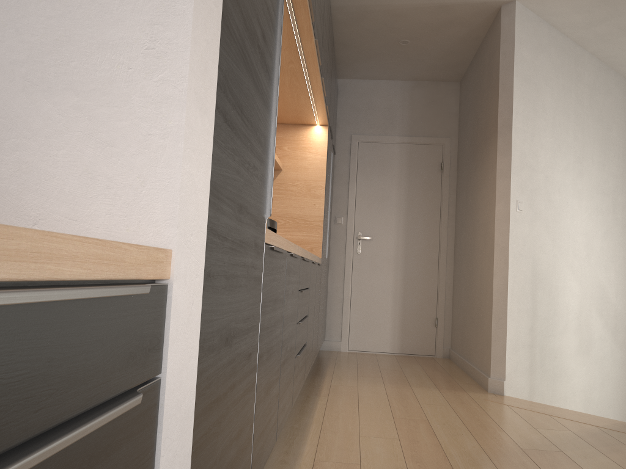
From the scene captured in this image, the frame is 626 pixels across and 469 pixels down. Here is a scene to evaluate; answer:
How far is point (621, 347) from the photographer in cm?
484

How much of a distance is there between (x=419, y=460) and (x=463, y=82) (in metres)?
3.93

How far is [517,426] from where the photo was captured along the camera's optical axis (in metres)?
2.80

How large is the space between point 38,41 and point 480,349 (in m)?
3.76

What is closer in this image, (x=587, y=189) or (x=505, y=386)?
(x=505, y=386)

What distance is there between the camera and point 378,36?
444 cm

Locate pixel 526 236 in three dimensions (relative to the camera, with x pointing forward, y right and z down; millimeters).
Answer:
(3784, 1487, 11)

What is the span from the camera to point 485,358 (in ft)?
12.5

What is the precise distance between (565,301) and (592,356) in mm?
667

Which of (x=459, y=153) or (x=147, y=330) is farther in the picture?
(x=459, y=153)

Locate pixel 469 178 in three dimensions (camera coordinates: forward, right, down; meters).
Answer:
(4.68, 1.35, -0.49)

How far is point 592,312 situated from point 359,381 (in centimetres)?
213

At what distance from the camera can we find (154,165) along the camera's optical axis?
30.0 inches

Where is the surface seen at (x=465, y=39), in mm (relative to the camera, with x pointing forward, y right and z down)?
(4409, 1241, -1589)

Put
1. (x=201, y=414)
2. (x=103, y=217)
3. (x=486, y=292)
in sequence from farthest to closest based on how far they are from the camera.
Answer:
1. (x=486, y=292)
2. (x=201, y=414)
3. (x=103, y=217)

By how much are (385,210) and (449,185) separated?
66 cm

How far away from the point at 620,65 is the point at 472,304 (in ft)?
8.30

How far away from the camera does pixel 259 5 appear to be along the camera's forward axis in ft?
4.16

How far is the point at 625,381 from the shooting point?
16.0 ft

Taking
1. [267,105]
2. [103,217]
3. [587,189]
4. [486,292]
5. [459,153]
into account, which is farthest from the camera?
[459,153]

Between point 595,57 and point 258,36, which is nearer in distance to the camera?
point 258,36

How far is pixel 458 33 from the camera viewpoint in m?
4.32

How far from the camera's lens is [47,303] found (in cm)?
45
